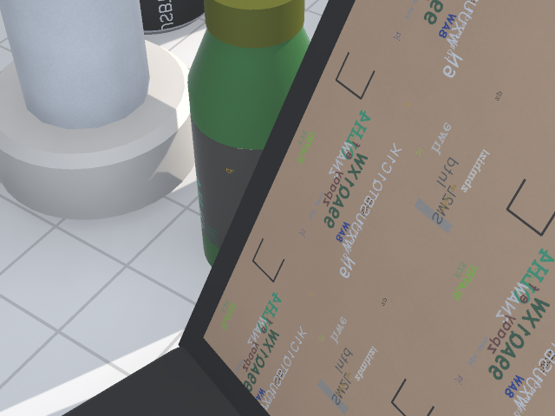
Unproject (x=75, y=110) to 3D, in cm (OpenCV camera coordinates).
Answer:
(-7.5, -3.6, 32.4)

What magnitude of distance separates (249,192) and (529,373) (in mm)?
101

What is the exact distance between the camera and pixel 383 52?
0.225 metres

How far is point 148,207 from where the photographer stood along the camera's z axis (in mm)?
350

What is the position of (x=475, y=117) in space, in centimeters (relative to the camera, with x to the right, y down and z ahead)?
(4.7, -2.1, 20.7)

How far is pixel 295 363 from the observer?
0.253 m

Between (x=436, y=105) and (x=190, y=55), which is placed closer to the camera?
(x=436, y=105)

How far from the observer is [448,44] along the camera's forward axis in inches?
8.31

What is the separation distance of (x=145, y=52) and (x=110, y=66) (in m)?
0.024

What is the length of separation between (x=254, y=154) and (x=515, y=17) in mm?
101

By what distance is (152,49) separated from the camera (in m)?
0.366

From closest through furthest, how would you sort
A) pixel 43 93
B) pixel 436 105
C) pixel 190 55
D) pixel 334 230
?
pixel 436 105 → pixel 334 230 → pixel 43 93 → pixel 190 55

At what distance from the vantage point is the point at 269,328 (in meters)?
0.259

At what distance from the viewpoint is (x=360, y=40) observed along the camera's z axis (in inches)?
9.06

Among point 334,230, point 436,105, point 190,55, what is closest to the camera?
point 436,105

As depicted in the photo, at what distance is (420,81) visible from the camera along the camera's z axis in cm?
21.7

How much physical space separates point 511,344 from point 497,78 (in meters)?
0.062

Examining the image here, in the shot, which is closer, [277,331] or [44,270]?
[277,331]

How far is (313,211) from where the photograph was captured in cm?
24.5

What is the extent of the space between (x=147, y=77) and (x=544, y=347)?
20.1 cm

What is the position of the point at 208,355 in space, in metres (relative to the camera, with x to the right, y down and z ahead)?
(-0.022, 0.047, 0.280)

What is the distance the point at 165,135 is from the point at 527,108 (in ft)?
0.550
